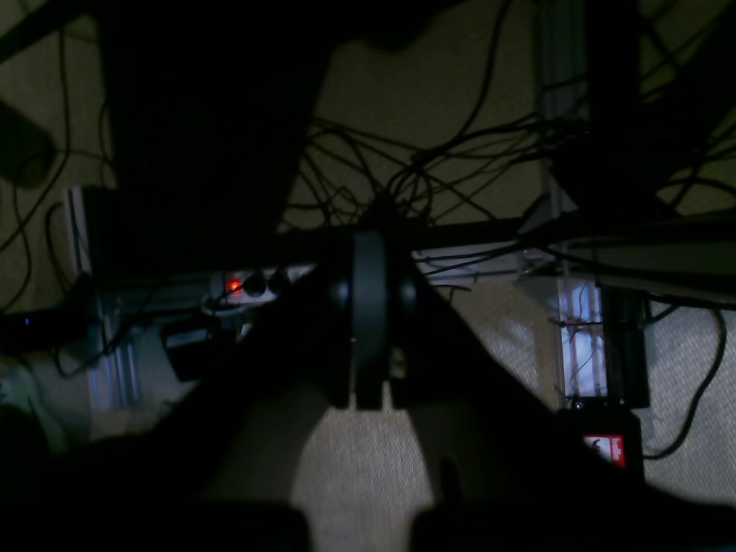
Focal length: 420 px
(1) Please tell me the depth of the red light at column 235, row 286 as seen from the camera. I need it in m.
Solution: Depth: 0.638 m.
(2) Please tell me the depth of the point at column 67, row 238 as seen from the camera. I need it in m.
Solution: Depth: 0.818 m.
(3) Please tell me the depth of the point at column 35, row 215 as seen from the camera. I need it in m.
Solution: Depth: 0.833 m.
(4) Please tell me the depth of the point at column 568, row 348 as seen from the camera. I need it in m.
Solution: Depth: 0.616 m.
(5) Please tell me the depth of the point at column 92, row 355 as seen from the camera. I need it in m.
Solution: Depth: 0.742 m.
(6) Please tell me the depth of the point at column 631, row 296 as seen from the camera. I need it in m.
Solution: Depth: 0.582 m.
